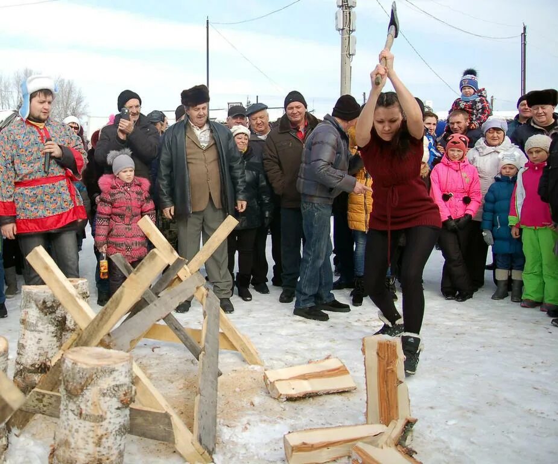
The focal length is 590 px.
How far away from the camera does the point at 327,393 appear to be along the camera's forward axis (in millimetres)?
3533

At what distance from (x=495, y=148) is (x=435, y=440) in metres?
4.30

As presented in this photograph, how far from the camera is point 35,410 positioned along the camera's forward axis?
2.79m

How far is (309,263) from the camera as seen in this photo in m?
5.35

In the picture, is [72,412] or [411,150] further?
[411,150]

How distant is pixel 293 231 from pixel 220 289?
95cm

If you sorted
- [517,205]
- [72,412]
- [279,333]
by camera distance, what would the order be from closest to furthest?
1. [72,412]
2. [279,333]
3. [517,205]

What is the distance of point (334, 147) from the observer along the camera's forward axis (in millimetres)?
5176

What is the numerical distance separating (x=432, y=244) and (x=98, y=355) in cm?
241

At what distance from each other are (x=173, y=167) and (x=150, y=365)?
206cm

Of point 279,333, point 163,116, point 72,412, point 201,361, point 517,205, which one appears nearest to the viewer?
point 72,412

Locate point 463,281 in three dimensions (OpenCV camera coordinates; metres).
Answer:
(1.92, 0.51, 6.14)

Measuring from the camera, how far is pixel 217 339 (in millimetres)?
3400

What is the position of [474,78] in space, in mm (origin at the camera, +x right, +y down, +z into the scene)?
(2672, -2090, 8078)

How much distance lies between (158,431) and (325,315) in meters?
2.81

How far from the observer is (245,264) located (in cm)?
616

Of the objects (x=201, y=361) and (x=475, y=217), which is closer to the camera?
(x=201, y=361)

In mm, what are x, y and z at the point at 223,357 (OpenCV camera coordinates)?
(-396, 897, 4215)

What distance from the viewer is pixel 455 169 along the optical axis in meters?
6.19

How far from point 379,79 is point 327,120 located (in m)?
1.83

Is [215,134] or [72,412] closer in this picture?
[72,412]

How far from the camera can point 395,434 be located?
2697 mm

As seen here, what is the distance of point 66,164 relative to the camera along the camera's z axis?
4977mm
